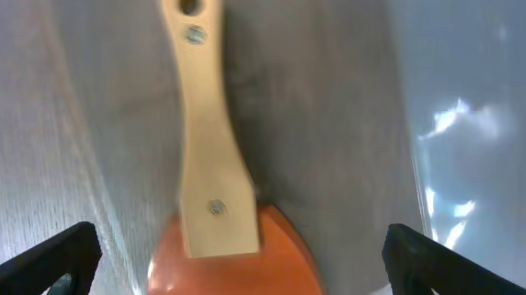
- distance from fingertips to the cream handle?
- 0.037 m
